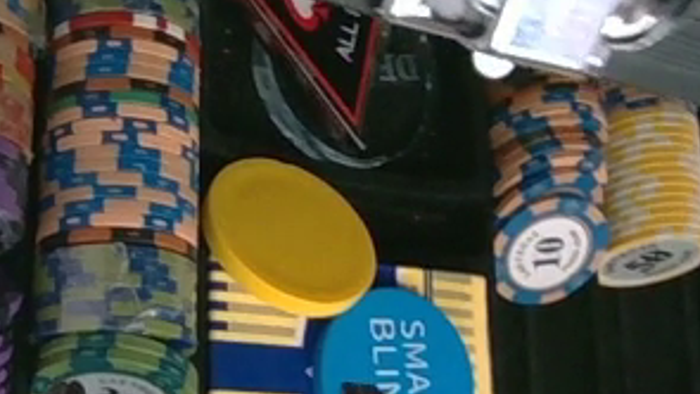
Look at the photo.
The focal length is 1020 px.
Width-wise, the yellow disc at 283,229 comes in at 4.9 centimetres.
